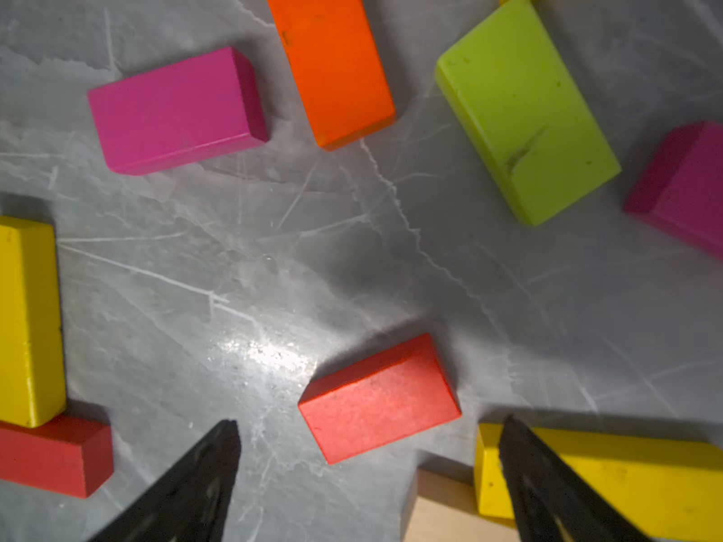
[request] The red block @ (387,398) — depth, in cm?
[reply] 12.0 centimetres.
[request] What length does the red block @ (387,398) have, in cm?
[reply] 5.9 centimetres.
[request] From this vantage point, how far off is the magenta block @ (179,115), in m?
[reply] 0.111 metres.
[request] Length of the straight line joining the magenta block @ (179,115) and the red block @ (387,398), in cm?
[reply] 12.6 centimetres.
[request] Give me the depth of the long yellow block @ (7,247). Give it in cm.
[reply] 13.0 centimetres.
